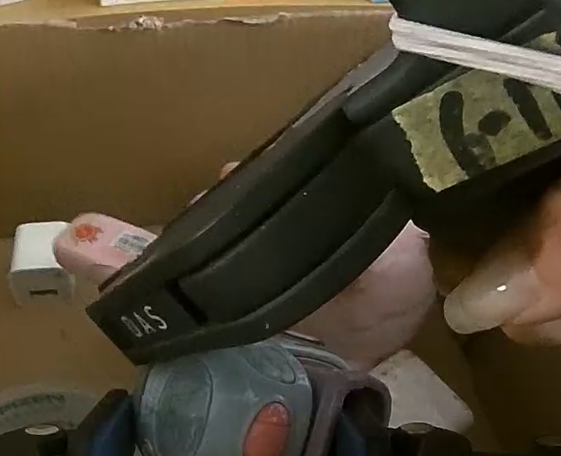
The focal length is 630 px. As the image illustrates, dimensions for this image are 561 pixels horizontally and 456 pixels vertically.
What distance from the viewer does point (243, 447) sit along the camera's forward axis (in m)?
0.118

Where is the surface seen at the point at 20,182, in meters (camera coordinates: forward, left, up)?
(0.267, 0.117, 0.021)

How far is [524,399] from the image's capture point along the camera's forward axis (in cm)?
22.4

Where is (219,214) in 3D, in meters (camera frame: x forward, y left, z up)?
(0.095, 0.009, 0.002)

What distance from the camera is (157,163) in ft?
0.908

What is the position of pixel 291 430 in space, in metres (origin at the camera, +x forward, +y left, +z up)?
(0.120, -0.003, -0.040)

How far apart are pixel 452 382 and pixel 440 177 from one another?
0.643 ft

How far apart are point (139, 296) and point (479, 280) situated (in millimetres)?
60

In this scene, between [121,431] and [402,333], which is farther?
[402,333]

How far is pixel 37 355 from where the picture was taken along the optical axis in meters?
0.245

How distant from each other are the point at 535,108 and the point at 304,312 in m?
0.046

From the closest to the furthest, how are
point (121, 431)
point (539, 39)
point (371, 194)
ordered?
point (539, 39)
point (371, 194)
point (121, 431)

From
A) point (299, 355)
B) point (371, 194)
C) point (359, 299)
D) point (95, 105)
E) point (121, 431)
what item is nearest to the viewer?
point (371, 194)

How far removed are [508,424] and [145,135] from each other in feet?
0.637

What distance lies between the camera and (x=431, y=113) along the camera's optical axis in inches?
3.12

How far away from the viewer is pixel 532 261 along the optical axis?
3.91 inches

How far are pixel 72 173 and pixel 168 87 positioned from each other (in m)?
0.061

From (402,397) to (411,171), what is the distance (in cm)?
15.5

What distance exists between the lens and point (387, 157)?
0.283 ft

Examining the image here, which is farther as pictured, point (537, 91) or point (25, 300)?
point (25, 300)

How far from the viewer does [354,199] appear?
9.0 centimetres

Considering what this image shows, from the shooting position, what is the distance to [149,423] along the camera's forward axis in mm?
121
